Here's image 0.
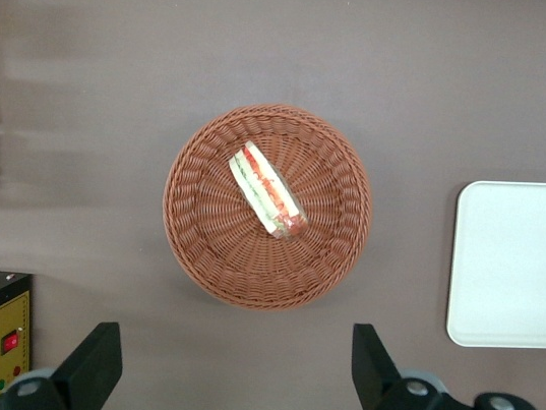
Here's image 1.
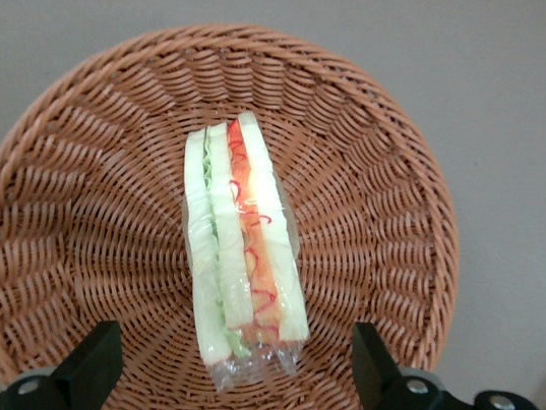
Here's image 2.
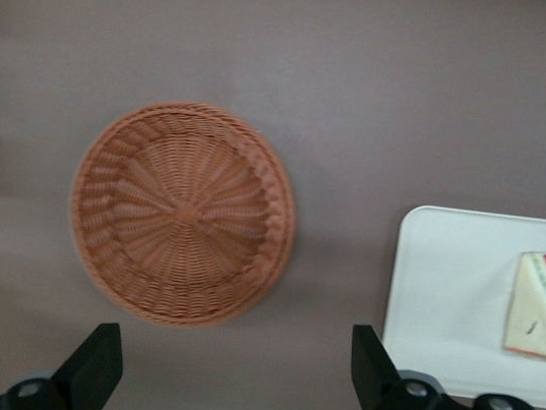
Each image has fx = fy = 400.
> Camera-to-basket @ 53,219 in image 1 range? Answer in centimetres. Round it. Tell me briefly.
26 centimetres from the camera.
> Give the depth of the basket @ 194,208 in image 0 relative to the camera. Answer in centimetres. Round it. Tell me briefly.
59 centimetres from the camera.
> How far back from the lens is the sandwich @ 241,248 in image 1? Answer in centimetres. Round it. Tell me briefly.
I'd say 18 centimetres.
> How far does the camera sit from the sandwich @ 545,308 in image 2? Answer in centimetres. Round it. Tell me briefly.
55 centimetres or so.
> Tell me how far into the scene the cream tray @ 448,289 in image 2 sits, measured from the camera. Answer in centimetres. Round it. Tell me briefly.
Around 55 centimetres.
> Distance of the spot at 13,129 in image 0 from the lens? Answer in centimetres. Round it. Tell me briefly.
Estimated at 59 centimetres.
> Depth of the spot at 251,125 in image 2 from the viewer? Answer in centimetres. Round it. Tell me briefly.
The depth is 54 centimetres.
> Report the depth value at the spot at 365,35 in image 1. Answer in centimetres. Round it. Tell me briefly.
Approximately 29 centimetres.
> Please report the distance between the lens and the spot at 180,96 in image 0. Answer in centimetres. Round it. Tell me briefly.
59 centimetres, roughly.
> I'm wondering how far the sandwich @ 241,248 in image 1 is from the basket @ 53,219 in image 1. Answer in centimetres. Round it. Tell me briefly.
16 centimetres or so.
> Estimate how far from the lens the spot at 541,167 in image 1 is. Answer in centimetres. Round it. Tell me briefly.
It's roughly 31 centimetres from the lens.
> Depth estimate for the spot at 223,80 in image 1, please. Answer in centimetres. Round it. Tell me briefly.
25 centimetres, roughly.
